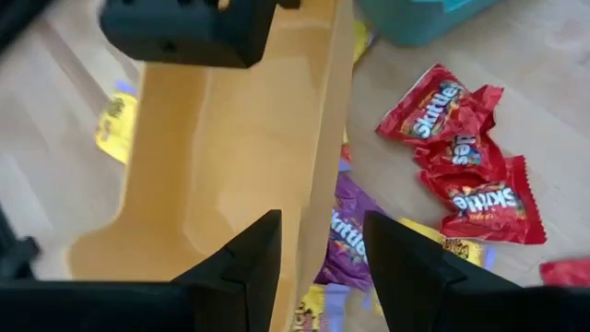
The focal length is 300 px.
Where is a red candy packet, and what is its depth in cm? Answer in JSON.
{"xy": [439, 111], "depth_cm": 24.1}
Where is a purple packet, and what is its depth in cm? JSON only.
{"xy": [345, 268], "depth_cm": 23.5}
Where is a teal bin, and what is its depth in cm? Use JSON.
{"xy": [410, 21], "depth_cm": 24.3}
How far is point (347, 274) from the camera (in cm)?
23.6
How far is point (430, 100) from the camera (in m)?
0.25
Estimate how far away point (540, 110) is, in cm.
24.5
